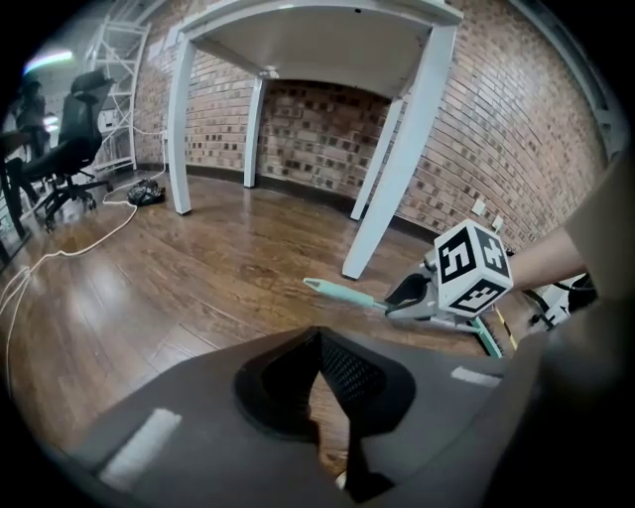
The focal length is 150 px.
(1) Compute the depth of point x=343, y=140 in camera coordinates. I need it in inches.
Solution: 27.7
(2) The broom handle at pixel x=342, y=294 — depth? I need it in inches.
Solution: 9.2
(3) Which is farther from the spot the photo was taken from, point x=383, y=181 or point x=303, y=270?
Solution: point x=303, y=270
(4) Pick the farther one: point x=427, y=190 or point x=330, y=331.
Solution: point x=427, y=190
